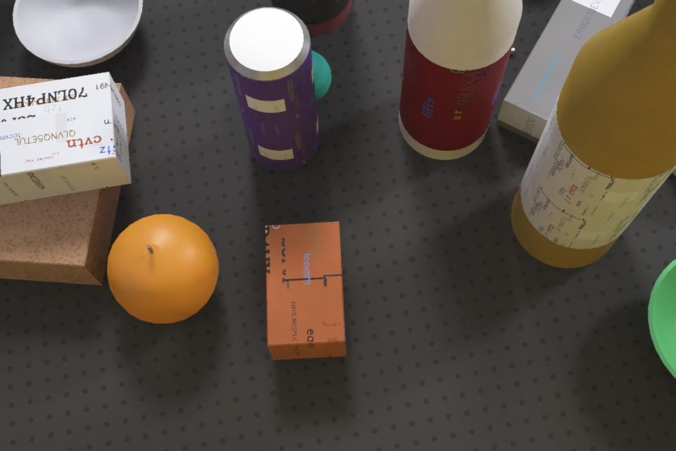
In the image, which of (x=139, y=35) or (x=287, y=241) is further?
(x=139, y=35)

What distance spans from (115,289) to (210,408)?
0.334 feet

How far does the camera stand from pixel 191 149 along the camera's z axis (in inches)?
24.90

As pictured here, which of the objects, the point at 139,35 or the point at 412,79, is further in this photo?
the point at 139,35

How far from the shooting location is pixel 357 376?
567 millimetres

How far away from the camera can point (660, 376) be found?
0.562 meters

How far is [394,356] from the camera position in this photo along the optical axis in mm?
571

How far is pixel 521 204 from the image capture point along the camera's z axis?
1.867 feet

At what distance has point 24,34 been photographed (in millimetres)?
645

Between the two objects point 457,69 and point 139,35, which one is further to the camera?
point 139,35

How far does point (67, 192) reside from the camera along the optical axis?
1.878 ft

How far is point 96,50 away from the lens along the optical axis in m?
0.662

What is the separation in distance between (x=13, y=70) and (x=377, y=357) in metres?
0.366

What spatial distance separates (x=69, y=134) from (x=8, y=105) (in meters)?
0.048

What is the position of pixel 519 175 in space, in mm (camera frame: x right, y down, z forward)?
(134, -37, 619)

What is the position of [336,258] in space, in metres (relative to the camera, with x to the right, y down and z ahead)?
(-0.001, 0.022, 0.554)

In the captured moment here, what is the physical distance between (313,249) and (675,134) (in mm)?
241
